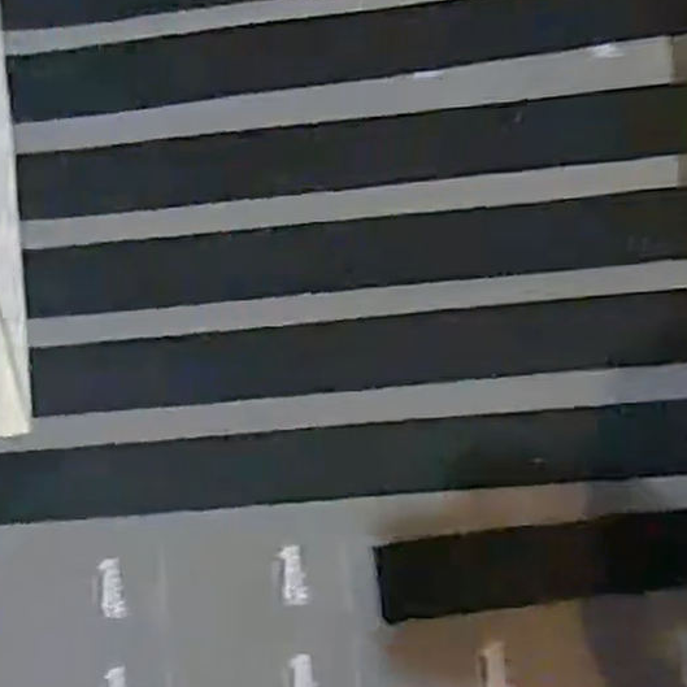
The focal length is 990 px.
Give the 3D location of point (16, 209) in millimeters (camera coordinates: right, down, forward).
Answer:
(-119, -48, 344)

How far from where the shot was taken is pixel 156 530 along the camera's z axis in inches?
13.03

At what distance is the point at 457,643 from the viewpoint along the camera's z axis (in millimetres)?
337

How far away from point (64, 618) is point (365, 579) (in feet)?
0.34

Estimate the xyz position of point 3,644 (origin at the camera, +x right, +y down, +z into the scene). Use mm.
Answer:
(-116, 104, 321)

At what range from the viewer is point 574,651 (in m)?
0.34

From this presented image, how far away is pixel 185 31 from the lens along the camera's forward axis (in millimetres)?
377

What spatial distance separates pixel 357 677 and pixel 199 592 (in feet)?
0.19

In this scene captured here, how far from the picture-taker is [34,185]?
1.144ft

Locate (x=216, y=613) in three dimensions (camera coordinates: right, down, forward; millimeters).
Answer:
(-44, 92, 330)

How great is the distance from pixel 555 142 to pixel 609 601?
0.523 ft

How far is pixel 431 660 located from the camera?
33.6cm

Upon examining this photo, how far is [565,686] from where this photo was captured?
0.34m

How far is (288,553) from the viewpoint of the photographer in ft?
1.11

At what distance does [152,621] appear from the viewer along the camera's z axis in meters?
0.33
